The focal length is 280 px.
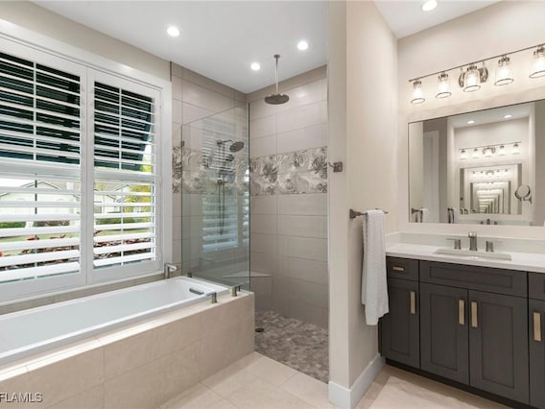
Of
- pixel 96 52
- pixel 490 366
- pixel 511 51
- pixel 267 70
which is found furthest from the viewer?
pixel 267 70

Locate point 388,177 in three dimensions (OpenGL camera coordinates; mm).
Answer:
(992, 233, -2335)

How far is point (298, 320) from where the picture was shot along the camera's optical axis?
3.13m

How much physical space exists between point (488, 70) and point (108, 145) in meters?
3.20

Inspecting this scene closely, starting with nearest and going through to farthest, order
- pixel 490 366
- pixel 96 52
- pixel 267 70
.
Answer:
1. pixel 490 366
2. pixel 96 52
3. pixel 267 70

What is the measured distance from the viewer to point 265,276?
3.39m

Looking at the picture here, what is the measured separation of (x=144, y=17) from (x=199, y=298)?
7.53 ft

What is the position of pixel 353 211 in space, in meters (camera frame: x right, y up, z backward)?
(0.52, -0.05, -1.76)

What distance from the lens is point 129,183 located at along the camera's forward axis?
267 centimetres

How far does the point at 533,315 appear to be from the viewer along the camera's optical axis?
1518 mm

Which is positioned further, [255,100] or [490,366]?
[255,100]

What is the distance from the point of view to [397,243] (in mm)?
2426

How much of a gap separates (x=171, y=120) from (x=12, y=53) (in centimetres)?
122

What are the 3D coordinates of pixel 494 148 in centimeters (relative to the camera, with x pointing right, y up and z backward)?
(173, 44, -209)

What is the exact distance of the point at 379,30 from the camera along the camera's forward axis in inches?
84.6

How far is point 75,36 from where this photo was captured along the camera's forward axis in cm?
235

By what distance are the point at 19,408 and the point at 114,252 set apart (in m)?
1.31

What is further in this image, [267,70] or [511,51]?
[267,70]

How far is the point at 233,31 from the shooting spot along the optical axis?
2436 mm

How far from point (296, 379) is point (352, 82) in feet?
6.99

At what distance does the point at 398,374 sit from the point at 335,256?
1134 mm

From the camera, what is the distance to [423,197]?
239cm

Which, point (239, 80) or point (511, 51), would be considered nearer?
point (511, 51)
